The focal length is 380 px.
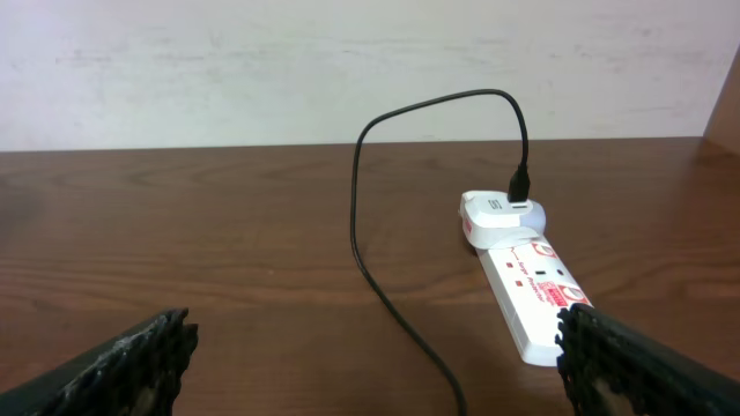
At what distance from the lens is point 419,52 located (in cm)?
54.3

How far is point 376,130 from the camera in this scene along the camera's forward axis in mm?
603

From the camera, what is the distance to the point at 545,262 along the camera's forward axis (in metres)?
0.318

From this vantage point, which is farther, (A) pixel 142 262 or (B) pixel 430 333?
(A) pixel 142 262

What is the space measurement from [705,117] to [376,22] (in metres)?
0.547

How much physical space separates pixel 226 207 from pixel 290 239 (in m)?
0.116

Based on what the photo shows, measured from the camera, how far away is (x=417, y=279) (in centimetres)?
33.9

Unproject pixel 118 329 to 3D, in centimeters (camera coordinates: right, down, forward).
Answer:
(-20.1, 10.1, 30.2)

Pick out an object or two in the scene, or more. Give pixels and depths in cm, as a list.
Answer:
- wall [347, 68]: 55.4 cm

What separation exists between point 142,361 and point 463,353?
239mm

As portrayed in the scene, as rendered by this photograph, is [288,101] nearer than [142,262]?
No

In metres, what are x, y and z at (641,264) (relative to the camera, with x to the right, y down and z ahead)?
(0.262, 0.055, 0.354)

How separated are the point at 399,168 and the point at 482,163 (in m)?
0.119

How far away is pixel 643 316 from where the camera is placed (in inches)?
11.84

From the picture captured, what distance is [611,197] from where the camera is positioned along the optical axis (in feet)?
1.495

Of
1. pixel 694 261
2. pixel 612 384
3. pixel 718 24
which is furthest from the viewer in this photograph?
pixel 718 24

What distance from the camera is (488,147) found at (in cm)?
58.2

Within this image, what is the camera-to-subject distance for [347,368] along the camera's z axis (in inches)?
10.44
